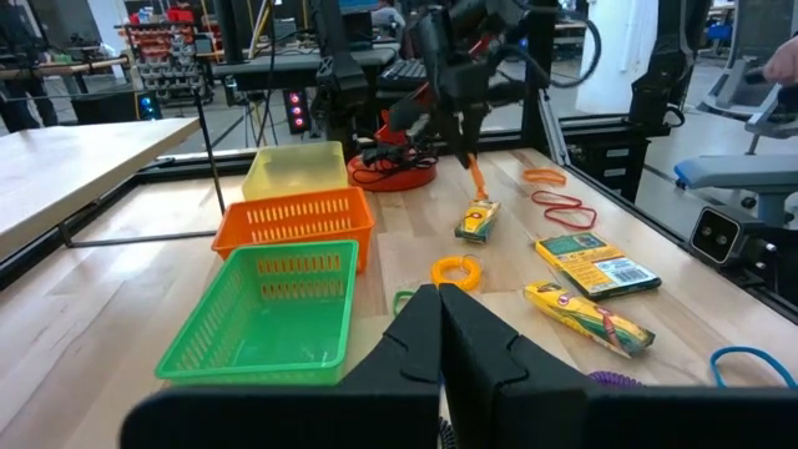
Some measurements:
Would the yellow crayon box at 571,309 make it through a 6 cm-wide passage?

Yes.

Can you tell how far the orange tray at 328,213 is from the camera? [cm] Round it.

48 cm.

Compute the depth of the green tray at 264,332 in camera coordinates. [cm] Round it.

35 cm.

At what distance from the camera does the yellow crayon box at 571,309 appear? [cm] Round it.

32 cm.

